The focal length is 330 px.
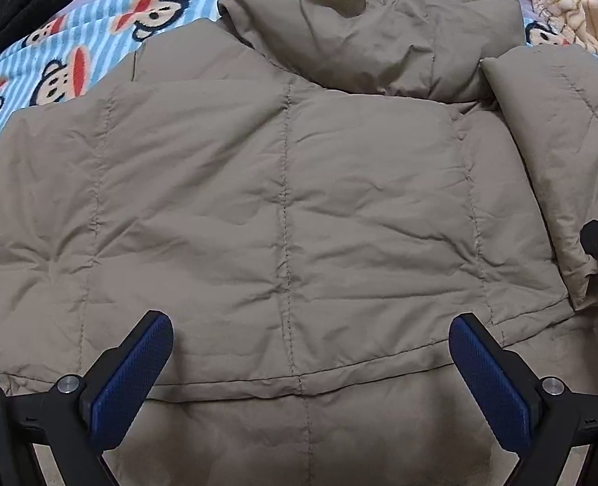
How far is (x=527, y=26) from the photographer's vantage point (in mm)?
246

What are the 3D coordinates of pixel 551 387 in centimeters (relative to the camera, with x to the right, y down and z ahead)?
(6.4, 3.9, 6.1)

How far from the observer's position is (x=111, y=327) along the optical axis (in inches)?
5.24

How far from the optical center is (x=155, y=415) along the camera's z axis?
12.6 cm

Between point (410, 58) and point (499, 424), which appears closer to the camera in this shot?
point (499, 424)

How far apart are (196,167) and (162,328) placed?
7.7 centimetres

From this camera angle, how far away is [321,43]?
0.550 ft

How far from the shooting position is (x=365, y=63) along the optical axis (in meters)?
0.174

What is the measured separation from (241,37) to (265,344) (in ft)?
0.600

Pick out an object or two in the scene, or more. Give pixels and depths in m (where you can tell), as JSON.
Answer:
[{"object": "cream striped garment", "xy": [590, 8]}, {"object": "tan quilted jacket", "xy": [283, 195], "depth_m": 0.147}, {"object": "hood", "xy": [359, 34], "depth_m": 0.170}]

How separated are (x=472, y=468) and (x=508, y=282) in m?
0.096

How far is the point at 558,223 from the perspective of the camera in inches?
5.48

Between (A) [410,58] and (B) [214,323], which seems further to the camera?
(A) [410,58]

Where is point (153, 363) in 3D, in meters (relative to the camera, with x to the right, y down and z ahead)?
(-0.048, 0.040, 0.096)

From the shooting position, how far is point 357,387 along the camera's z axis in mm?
136

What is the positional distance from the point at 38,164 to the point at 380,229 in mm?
190

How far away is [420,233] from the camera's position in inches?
5.74

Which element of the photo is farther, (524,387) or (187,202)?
(187,202)
